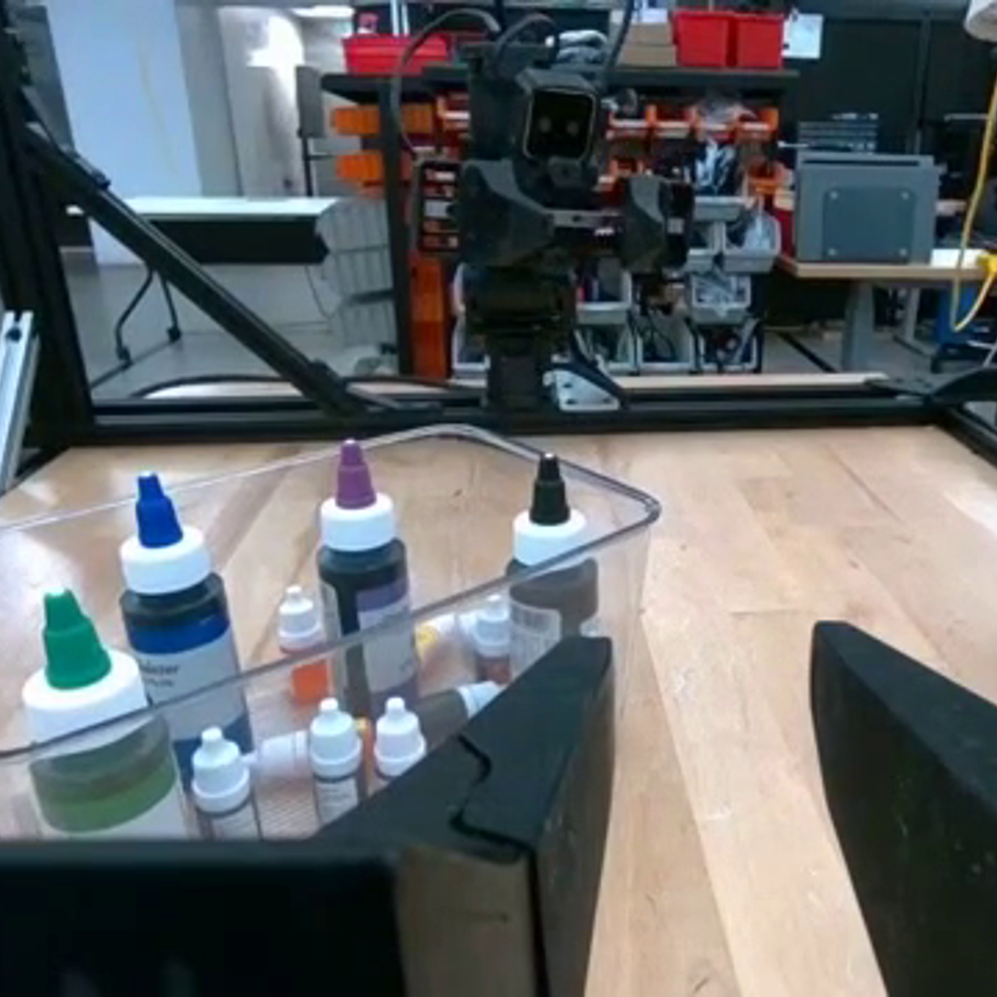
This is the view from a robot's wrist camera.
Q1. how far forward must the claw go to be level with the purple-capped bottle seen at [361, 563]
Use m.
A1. Approx. 0.195 meters.

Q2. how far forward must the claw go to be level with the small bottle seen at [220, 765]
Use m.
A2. Approx. 0.113 meters.

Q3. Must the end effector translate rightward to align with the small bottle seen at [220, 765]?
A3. Nope.

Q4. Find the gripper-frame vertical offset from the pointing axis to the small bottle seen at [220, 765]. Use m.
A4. Down by 0.101 meters.

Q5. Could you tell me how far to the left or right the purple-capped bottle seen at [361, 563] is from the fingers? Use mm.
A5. Left by 104 millimeters.

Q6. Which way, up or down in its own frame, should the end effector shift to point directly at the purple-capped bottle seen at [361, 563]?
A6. Down.

